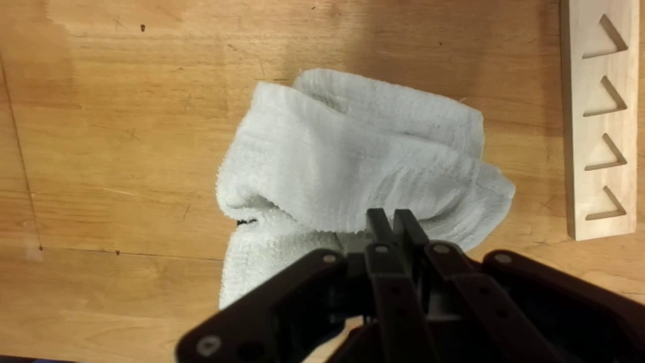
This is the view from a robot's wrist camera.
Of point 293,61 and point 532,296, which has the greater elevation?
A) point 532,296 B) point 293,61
A) point 532,296
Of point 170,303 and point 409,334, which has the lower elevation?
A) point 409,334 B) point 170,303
B) point 170,303
